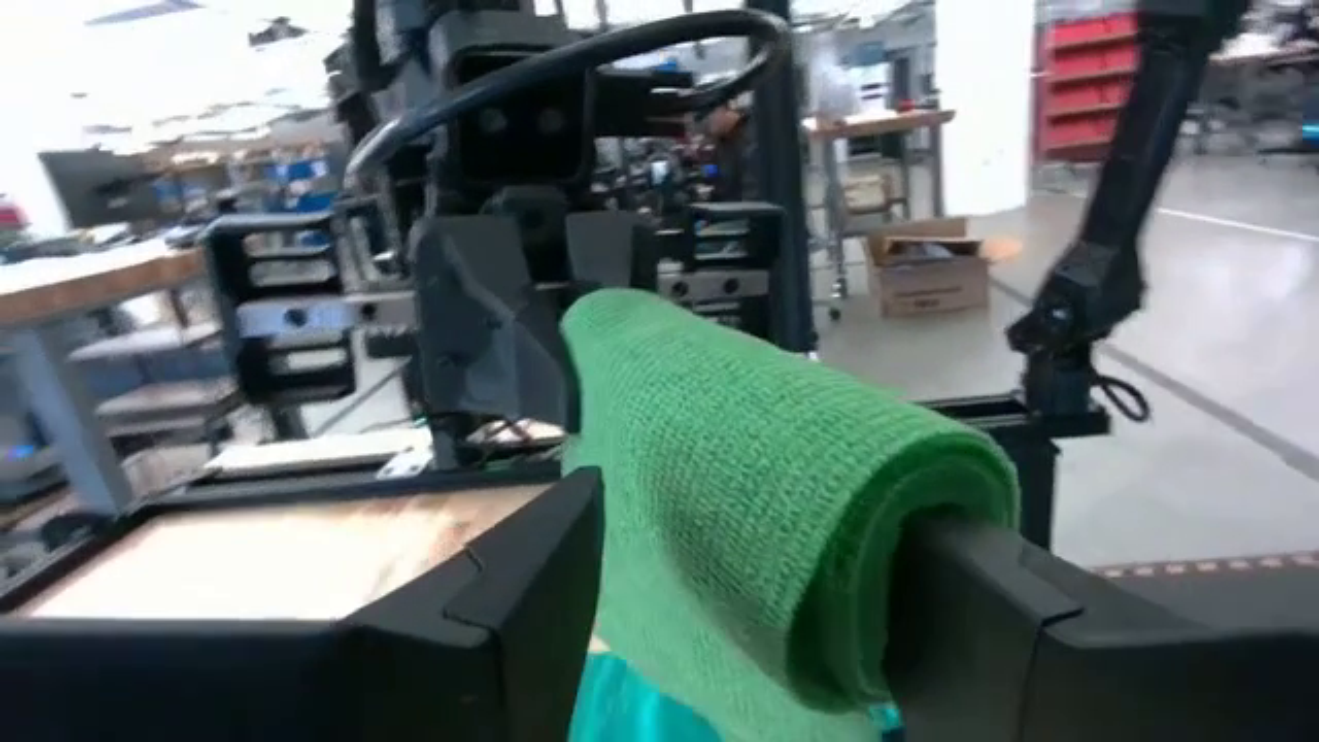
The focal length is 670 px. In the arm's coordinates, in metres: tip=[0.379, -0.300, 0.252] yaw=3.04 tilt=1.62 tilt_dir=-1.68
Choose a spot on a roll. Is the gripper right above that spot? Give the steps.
Roll: pixel (763, 475)
Where the gripper would land: (725, 492)
Error right in the picture ~ 0.005 m
Error up in the picture ~ -0.016 m (measured parallel to the ground, though from here the point appears above the landing spot)
Picture right, in the arm's axes = (cos(yaw), sin(yaw)) = (cos(3.04), sin(3.04)) = (-0.995, 0.101)
Picture up, in the arm's axes = (-sin(yaw), cos(yaw)) = (-0.101, -0.995)
Move = error right * picture right + error up * picture up = 0.005 * (-0.995, 0.101) + (-0.016) * (-0.101, -0.995) = (-0.003, 0.016) m
Target = tip + move = (0.379, -0.300) + (-0.003, 0.016) = (0.376, -0.284) m
Distance to move = sqrt((-0.003)**2 + 0.016**2) = 0.016 m
Lined up (within 0.02 m)? 0.016 < 0.02, so yes
